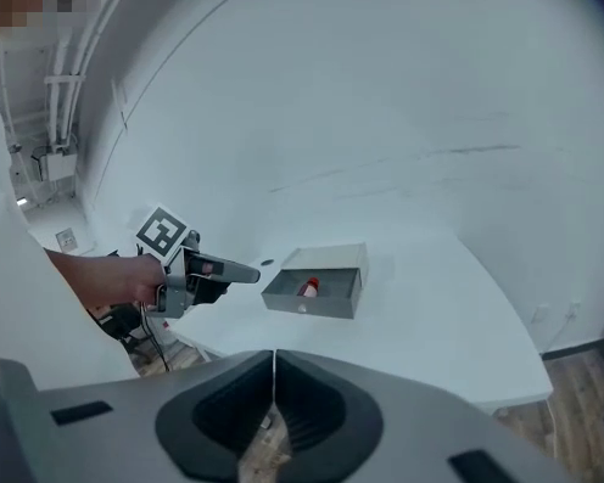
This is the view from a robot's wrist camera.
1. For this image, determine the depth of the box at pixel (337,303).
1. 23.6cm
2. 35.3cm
2. 35.3cm
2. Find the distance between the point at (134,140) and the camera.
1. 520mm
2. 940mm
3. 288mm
2. 940mm
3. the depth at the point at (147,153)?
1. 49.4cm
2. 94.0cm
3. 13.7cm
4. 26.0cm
2. 94.0cm
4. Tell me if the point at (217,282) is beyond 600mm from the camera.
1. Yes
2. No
2. No
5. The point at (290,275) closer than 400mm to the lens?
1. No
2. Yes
1. No
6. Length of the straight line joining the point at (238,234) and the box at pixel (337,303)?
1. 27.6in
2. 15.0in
1. 27.6in
